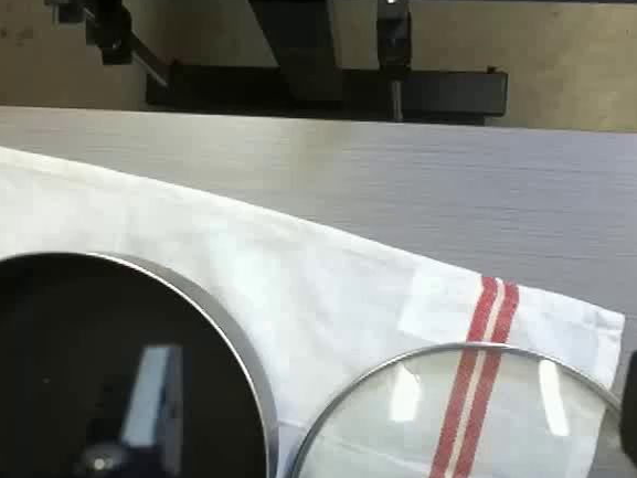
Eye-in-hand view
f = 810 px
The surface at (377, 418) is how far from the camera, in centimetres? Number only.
54.4
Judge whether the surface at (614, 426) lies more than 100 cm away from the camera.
No.
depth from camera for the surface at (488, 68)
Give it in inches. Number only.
52.0
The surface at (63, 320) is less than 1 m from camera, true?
Yes.
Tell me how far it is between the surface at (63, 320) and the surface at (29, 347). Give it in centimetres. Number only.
3.0
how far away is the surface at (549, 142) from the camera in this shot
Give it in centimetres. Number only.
53.5
